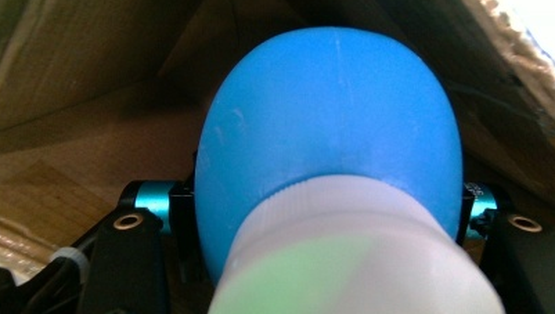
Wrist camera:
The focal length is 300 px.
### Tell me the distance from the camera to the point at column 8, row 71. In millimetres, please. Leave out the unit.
65

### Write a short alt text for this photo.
A blue bottle with a whitish cap sits between black gripper fingers inside a brown cardboard box.

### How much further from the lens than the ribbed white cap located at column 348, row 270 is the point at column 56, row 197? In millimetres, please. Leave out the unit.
27

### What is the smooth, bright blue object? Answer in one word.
Bottle

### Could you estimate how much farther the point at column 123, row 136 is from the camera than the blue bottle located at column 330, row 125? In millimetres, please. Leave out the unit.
45

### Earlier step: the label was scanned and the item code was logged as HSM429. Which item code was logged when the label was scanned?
The item code logged was HSM429.

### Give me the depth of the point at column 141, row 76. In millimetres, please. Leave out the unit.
166

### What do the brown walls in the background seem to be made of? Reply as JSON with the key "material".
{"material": "cardboard"}

